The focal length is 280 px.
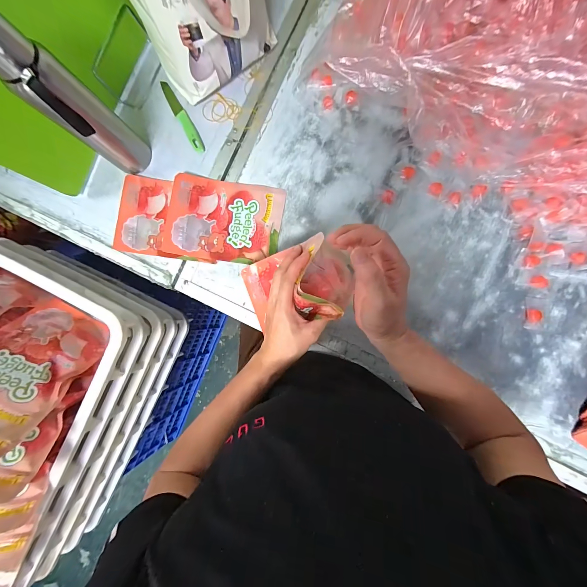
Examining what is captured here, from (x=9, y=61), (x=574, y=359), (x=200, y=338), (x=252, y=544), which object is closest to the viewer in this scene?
(x=252, y=544)

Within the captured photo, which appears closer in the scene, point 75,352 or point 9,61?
point 9,61

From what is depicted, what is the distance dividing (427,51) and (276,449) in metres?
0.632

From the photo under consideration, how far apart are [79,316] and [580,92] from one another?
2.957 ft

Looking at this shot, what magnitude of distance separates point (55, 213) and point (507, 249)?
899mm

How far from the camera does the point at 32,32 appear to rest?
2.373 feet

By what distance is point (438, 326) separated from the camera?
48.2 centimetres

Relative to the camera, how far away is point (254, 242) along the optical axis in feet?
1.748

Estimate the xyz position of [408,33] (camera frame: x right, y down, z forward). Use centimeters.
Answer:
(19.3, -43.6, 46.3)

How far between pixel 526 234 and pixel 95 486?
1010mm

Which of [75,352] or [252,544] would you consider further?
[75,352]

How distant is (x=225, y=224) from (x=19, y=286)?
39.1 cm

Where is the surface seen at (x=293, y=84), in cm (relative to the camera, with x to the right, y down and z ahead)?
(0.0, -41.5, 54.7)

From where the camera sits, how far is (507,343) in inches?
18.33

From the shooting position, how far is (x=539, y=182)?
44.2 centimetres

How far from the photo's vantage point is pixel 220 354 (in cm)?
120.1

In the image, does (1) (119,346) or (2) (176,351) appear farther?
(2) (176,351)

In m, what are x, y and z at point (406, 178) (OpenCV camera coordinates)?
(0.204, -0.207, 0.499)

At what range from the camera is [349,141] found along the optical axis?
0.527 m

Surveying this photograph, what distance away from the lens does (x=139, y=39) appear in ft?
1.842

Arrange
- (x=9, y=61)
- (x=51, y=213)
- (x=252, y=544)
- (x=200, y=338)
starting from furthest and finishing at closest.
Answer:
(x=200, y=338), (x=51, y=213), (x=9, y=61), (x=252, y=544)

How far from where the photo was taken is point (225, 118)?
0.563 m
